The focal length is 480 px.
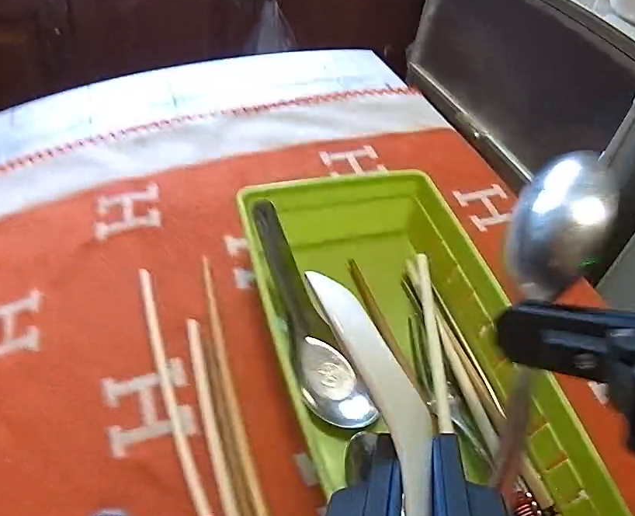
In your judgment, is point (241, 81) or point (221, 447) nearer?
point (221, 447)

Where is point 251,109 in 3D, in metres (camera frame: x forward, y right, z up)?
(0.420, -0.064, 0.135)

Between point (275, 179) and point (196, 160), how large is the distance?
0.069m

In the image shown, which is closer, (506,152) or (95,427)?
(95,427)

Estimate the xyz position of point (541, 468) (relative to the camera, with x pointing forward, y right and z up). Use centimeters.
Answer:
(20.0, 10.8, -10.4)

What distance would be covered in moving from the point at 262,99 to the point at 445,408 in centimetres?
33.7

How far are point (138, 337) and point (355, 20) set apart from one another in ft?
3.032

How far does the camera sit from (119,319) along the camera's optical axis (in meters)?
0.261

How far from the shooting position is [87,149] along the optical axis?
37.1 cm

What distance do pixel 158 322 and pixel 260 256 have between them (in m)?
0.074

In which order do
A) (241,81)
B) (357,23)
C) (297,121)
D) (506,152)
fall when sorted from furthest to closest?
(357,23) > (506,152) > (241,81) > (297,121)

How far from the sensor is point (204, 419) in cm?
22.0

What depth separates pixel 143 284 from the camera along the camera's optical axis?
275 millimetres

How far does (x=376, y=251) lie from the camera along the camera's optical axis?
0.307 m

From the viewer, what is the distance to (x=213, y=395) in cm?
23.2

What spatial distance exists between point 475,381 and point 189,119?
12.69 inches

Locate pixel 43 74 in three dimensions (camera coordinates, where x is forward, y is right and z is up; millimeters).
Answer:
(773, -548, 362)

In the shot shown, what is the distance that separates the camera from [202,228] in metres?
0.314

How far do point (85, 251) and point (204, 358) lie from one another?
12.3 cm

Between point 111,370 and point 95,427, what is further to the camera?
point 111,370

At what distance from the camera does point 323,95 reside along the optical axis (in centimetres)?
44.6

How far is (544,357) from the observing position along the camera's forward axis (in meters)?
0.118

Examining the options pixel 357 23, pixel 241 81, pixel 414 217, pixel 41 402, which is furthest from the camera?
pixel 357 23
